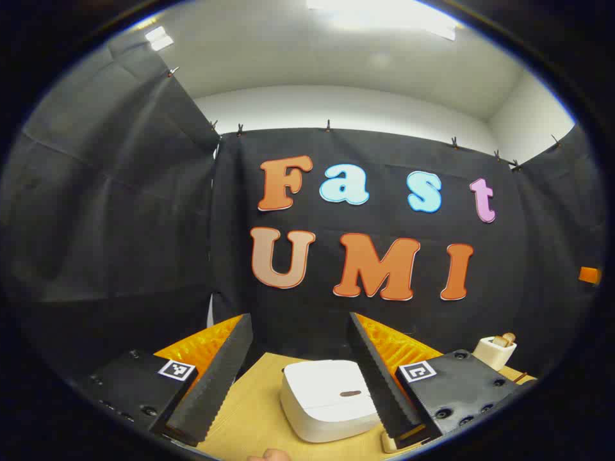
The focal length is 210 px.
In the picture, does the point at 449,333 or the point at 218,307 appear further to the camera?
the point at 218,307

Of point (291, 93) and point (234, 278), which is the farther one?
point (291, 93)

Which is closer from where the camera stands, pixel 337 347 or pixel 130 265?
pixel 130 265

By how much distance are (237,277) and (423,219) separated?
3.054ft

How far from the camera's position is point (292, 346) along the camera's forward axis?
0.81 meters

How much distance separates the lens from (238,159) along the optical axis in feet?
3.45

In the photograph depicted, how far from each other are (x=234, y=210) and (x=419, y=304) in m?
1.02

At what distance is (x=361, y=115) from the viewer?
1201 mm

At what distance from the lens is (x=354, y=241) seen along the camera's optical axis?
2.753ft

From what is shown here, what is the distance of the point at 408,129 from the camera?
3.498 ft

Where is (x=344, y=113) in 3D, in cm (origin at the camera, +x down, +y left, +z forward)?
(-96.6, -28.2, 124.1)

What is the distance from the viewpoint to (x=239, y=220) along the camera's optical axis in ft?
3.24

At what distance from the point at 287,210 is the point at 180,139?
2.096 feet

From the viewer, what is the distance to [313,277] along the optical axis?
84.8 cm

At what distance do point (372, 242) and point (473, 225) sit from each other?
543 millimetres

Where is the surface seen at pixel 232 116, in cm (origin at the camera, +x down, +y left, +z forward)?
(-102.5, 58.1, 130.4)

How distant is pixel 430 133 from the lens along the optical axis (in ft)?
3.42
